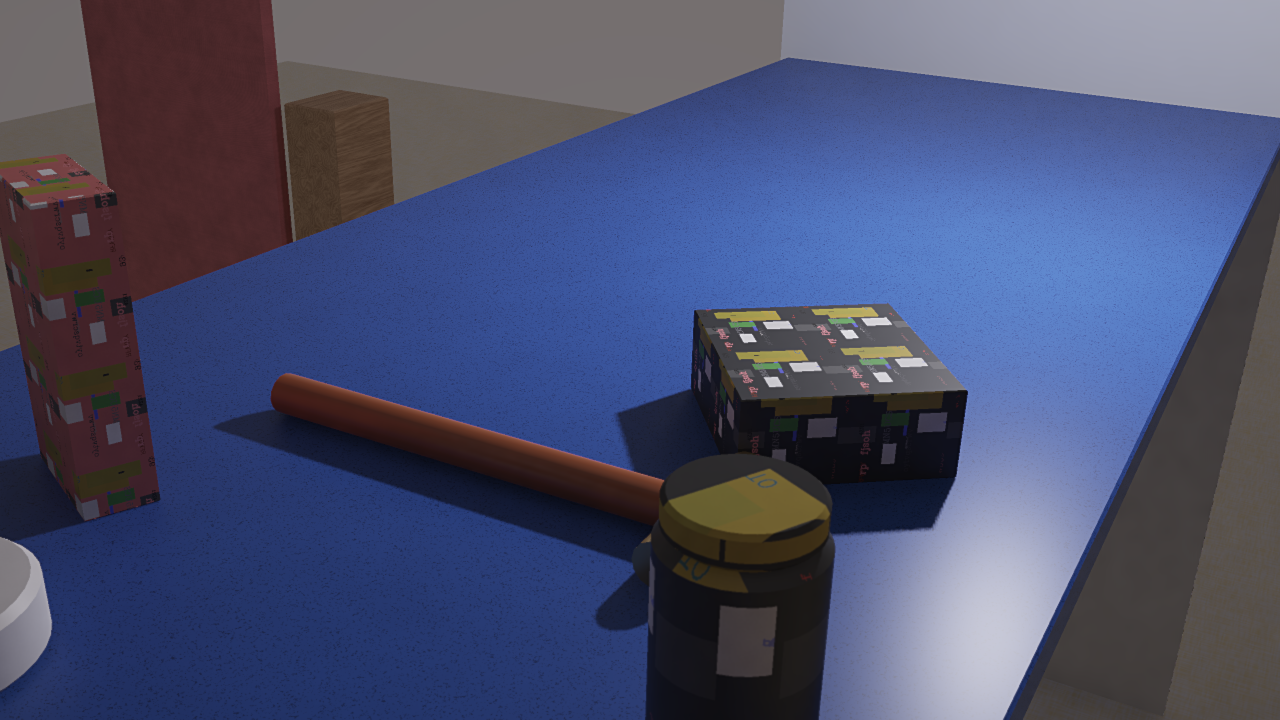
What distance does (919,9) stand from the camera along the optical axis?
1.825 meters

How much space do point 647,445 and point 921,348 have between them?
0.577ft

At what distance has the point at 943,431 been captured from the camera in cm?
73.2

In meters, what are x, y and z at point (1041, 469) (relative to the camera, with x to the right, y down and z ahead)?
(0.237, 0.065, 0.758)

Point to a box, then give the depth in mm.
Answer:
(828, 391), 718 mm

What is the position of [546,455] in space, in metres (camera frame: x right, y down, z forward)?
(-0.051, 0.053, 0.707)

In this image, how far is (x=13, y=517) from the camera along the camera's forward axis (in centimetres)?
68.3

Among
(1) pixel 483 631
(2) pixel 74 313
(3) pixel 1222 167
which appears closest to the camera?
(1) pixel 483 631

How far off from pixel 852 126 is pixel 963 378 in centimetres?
73.2

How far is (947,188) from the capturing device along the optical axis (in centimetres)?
130.7

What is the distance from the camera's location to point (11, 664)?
0.549 meters

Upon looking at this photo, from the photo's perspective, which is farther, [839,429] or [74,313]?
[839,429]

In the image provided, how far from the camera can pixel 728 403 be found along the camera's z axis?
0.736 meters

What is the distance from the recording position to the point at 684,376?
868 mm

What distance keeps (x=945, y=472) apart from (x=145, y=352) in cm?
54.0

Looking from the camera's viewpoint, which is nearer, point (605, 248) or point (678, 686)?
point (678, 686)

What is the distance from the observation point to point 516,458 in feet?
2.335

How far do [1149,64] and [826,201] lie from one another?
0.704 m
